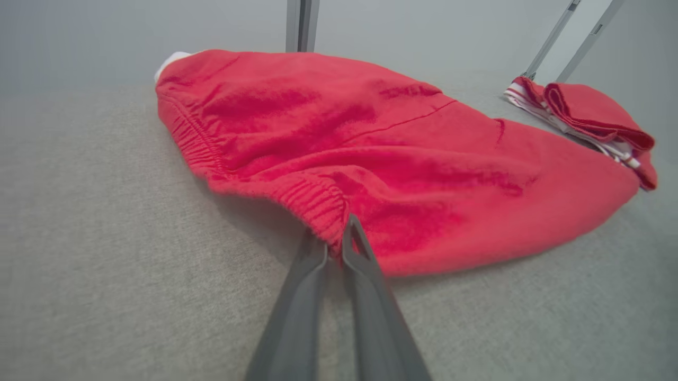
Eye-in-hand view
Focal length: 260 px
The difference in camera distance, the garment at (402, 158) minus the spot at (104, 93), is -4.7 cm.
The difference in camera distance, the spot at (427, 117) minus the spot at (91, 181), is 6.3 cm.
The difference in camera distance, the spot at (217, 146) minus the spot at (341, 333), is 3.2 cm.
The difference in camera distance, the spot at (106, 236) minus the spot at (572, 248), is -5.4 cm.
